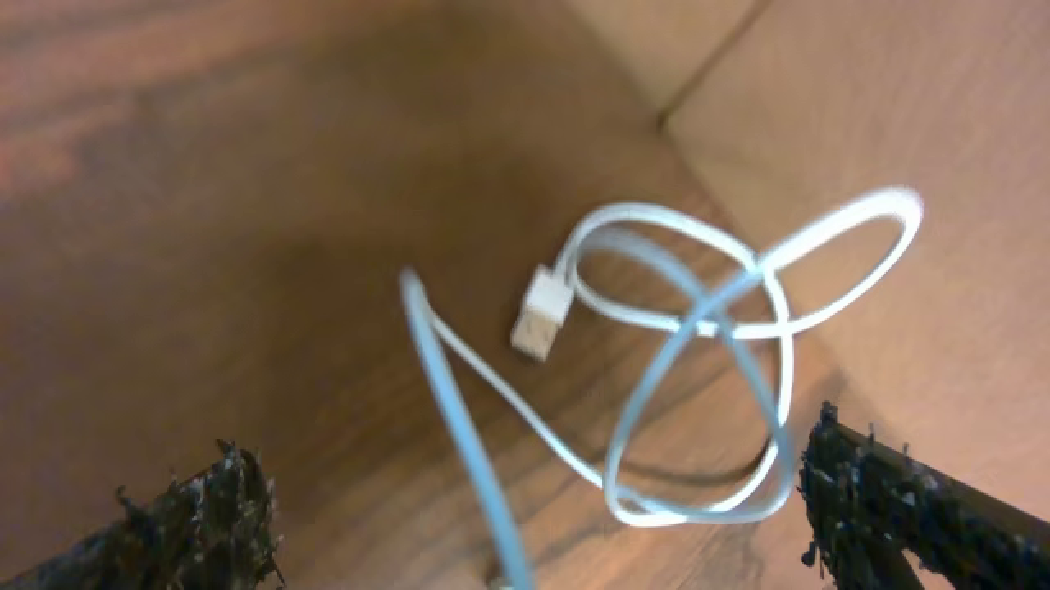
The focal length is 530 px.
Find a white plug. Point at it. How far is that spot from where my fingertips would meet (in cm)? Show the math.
Where the fingertips would meet: pixel (518, 487), depth ~ 9.5 cm
White plug: pixel (548, 295), depth ~ 16.5 cm
Forward = object depth - fingertip depth = 16.5 - 9.5 = 7.0 cm
Right of the fingertips ~ 0.9 cm
Down from the fingertips ~ -3.4 cm
Total distance = sqrt(forward**2 + right**2 + down**2) = sqrt(7.0**2 + 0.9**2 + (-3.4)**2) = 7.8 cm
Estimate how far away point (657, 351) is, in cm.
17.7
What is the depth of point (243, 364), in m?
0.145
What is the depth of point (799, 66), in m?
0.156
